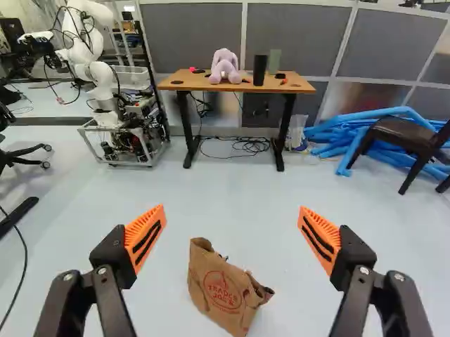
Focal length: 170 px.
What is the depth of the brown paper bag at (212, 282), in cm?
67.0
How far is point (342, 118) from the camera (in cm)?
154.9
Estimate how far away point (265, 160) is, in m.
1.671
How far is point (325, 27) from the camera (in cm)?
137.9
